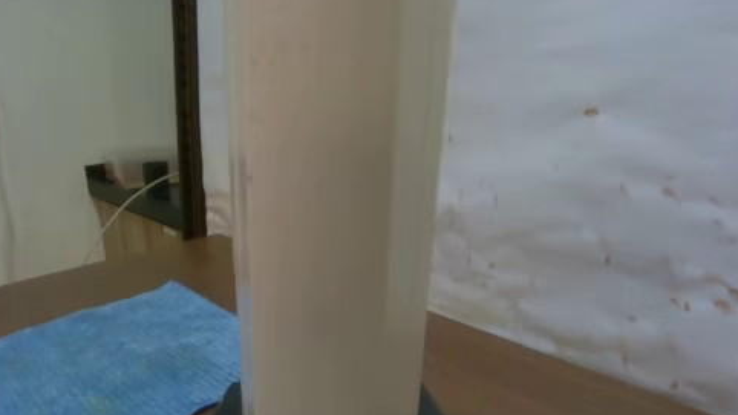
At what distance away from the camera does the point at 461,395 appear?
1.523 feet

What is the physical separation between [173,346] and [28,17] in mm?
1289

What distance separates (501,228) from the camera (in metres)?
0.562

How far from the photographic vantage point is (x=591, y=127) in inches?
19.20

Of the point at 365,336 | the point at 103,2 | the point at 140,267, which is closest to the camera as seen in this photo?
the point at 365,336

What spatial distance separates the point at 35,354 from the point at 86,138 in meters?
1.177

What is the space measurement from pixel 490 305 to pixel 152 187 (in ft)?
3.381

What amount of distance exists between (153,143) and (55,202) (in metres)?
0.362

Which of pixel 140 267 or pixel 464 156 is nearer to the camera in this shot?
pixel 464 156

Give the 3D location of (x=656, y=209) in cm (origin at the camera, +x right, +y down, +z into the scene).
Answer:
(24.9, 0.2, 45.9)

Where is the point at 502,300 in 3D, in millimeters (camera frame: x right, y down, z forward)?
(149, 105, 572)

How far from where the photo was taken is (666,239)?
456 millimetres

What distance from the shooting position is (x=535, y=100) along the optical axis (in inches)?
20.49

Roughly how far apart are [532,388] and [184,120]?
0.775m

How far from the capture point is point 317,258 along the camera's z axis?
0.184ft

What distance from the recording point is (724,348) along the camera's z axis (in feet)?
1.434

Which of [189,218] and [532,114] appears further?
[189,218]

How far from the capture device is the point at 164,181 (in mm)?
1345

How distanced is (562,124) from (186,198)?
2.381 feet

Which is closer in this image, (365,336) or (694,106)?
(365,336)

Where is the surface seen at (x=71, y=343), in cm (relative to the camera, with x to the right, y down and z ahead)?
(-34.3, 15.7, 53.9)

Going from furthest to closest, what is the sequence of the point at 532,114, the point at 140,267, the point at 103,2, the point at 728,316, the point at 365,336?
1. the point at 103,2
2. the point at 140,267
3. the point at 532,114
4. the point at 728,316
5. the point at 365,336

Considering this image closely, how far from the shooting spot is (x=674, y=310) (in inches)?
18.04
